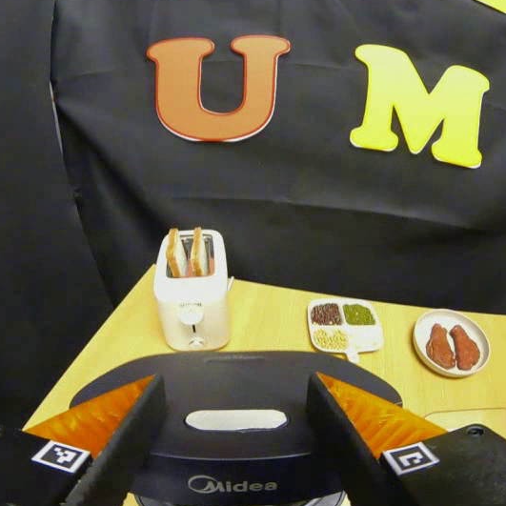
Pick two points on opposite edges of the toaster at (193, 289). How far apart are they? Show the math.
Actual span ≈ 11.5 cm
Edges: (153, 290), (228, 289)
Apparent span = √((228 - 153)² + (290 - 289)²) = 75 px
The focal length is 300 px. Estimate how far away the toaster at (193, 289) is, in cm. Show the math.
Depth = focal length × actual span / apparent span = 300 × 11.5 / 75 = 46.0 cm
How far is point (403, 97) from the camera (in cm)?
51.7
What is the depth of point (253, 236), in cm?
73.4
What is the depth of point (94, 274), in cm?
94.0
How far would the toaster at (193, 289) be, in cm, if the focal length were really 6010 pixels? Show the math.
Depth = focal length × actual span / apparent span = 6010 × 11.5 / 75 = 921.5 cm
